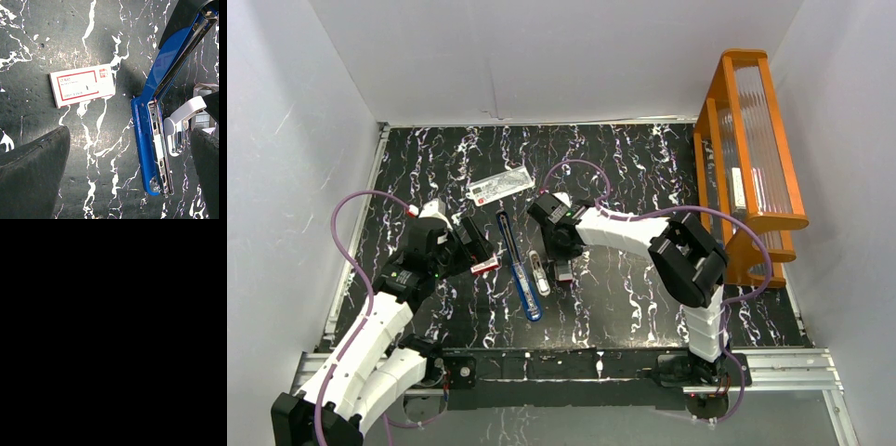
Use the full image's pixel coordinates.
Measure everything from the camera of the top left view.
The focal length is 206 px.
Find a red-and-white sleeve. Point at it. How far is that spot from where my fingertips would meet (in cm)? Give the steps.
Where the fingertips would meet: at (129, 131), depth ~ 14.9 cm
Red-and-white sleeve: at (83, 85), depth ~ 23.0 cm
Forward = object depth - fingertip depth = 23.0 - 14.9 = 8.1 cm
Right of the fingertips ~ -5.3 cm
Down from the fingertips ~ -4.2 cm
Distance = sqrt(forward**2 + right**2 + down**2) = sqrt(8.1**2 + (-5.3)**2 + (-4.2)**2) = 10.6 cm
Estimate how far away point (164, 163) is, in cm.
28.1
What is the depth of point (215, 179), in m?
0.10
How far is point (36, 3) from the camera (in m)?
0.21
